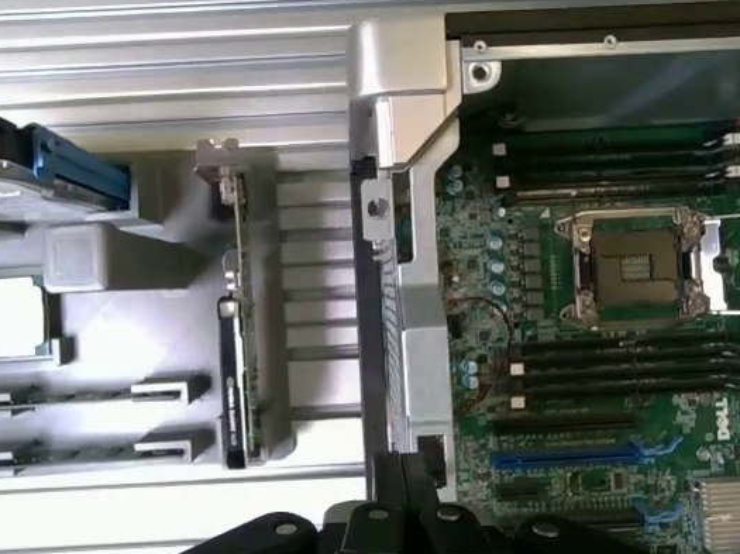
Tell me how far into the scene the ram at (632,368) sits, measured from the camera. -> The depth at the ram at (632,368) is 36 centimetres.
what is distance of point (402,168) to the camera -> The z-distance from the camera to point (402,168) is 22 centimetres.
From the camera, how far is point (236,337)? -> In this image, the depth of point (236,337) is roughly 29 centimetres.
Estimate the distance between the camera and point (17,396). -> Relative to the camera, point (17,396) sits at a depth of 35 centimetres.
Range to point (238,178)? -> Point (238,178) lies at roughly 30 centimetres from the camera.
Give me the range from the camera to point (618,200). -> The z-distance from the camera to point (618,200) is 36 centimetres.
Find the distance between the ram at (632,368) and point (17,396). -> A straight line from the ram at (632,368) to point (17,396) would be 39 centimetres long.
